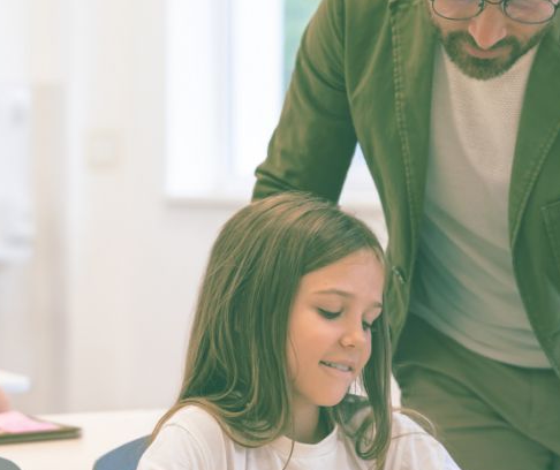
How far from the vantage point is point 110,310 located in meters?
5.98

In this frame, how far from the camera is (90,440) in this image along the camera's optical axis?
7.86 ft

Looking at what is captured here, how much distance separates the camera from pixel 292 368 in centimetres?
156

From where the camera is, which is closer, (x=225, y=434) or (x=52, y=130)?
(x=225, y=434)

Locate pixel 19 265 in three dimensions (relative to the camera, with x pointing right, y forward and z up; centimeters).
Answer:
(-105, 568, -12)

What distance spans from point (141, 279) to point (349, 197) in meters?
1.19

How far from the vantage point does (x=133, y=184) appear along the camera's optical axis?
229 inches

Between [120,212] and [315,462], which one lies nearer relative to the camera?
[315,462]

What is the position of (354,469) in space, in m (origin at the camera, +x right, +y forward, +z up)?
(0.08, 1.60, -0.26)

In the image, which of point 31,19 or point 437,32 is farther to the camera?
point 31,19

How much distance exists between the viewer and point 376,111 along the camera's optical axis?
5.98ft

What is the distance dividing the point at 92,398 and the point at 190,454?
15.1ft

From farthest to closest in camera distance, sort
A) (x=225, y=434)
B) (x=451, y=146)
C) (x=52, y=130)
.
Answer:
(x=52, y=130)
(x=451, y=146)
(x=225, y=434)

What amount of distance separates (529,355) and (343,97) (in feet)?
1.38

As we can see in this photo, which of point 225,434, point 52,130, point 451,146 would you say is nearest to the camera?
point 225,434

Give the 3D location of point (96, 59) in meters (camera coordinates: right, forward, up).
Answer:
(-0.78, 5.99, 0.74)

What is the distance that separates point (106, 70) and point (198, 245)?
98cm

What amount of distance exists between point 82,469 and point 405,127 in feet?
2.48

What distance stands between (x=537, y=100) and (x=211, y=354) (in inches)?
19.8

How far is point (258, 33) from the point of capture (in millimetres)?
5680

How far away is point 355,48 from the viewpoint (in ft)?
6.12

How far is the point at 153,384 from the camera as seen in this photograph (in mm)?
5755

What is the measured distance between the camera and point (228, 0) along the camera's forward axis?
5.70m
